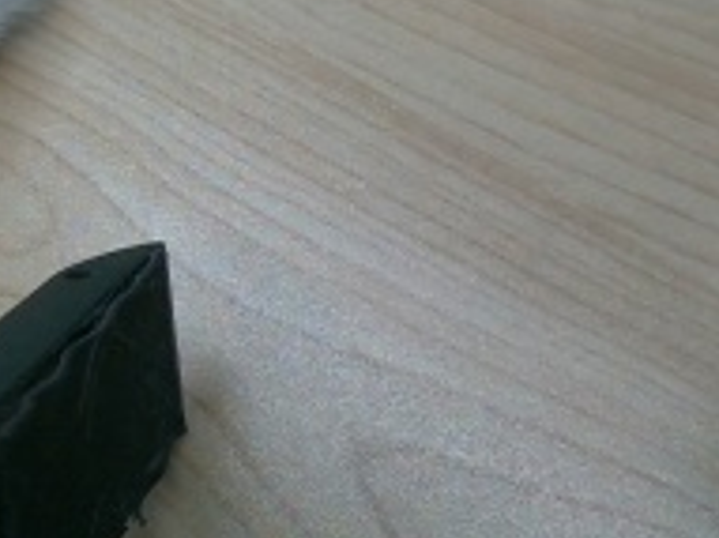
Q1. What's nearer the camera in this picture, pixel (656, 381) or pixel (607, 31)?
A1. Pixel (656, 381)

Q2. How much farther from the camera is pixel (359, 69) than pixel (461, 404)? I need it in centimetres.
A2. 2.4cm

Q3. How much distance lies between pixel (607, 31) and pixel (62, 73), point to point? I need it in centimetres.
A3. 8.6cm

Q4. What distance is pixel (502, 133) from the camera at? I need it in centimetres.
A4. 11.9cm

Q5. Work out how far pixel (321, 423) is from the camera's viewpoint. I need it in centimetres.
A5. 10.3cm

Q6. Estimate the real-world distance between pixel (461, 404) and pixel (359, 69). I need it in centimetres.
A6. 5.5cm

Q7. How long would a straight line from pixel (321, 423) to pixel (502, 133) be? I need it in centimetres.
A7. 4.9cm

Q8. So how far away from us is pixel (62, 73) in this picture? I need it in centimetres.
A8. 13.2cm

